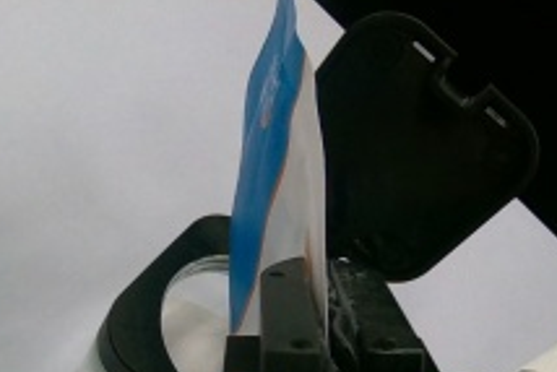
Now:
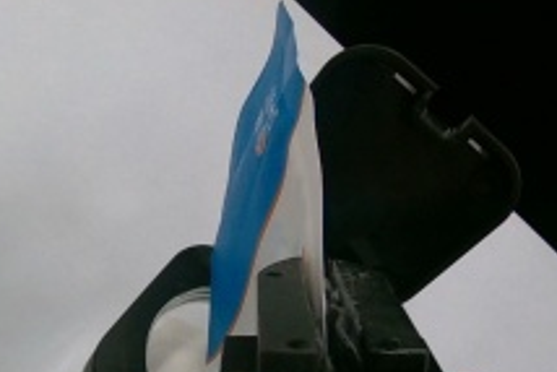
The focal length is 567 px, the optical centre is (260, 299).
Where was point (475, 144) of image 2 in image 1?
[492, 112]
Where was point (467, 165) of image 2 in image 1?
[484, 134]
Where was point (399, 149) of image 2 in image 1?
[417, 118]
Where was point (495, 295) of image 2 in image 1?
[511, 291]
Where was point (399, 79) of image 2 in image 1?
[418, 47]
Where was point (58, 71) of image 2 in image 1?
[81, 56]
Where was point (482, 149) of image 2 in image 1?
[500, 117]
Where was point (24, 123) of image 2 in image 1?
[47, 104]
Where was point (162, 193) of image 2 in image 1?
[180, 177]
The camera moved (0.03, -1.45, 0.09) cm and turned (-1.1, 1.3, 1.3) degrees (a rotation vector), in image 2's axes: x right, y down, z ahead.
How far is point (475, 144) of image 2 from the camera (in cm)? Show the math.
Same point in image 1: (492, 112)
Lens distortion: small
Corrected for the turn = (492, 112) rotated by (1.1, -1.3, -1.3) degrees = (474, 97)
Disparity in y = 97 - 144 = -47 px
Pixels from centre = 97 - 299 = -202 px
Depth = (focal length * move down - pixels from centre * move ahead) / disparity = (567 * (-1.45) - (-202) * 0.09) / (-47) = (-822.15 - (-18.18)) / (-47) = -803.97 / (-47) = 17.1 cm
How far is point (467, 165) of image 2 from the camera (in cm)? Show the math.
Same point in image 1: (484, 134)
Lens distortion: small
Corrected for the turn = (484, 134) rotated by (1.1, -1.3, -1.3) degrees = (467, 119)
Disparity in y = 119 - 165 = -46 px
Pixels from centre = 119 - 299 = -180 px
Depth = (focal length * move down - pixels from centre * move ahead) / disparity = (567 * (-1.45) - (-180) * 0.09) / (-46) = (-822.15 - (-16.2)) / (-46) = -805.95 / (-46) = 17.5 cm
